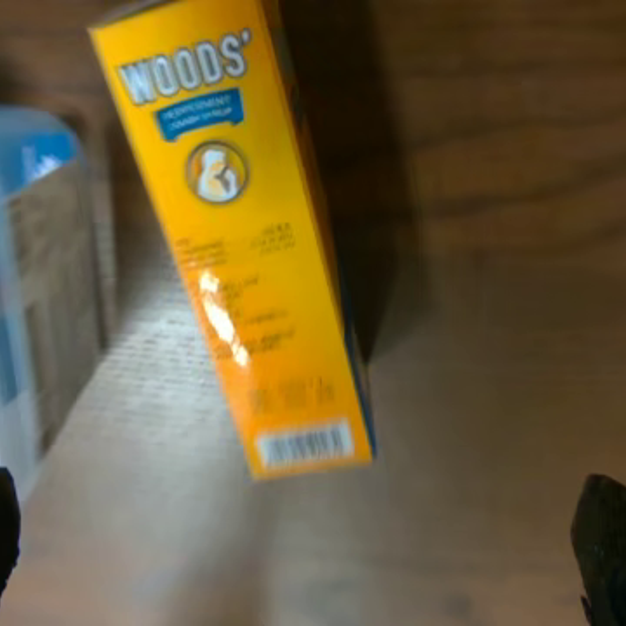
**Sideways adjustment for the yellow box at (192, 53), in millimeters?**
Left by 24 mm

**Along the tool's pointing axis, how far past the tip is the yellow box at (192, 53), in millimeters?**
Around 74 mm

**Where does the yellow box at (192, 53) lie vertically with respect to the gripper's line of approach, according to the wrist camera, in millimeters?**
Up by 71 mm

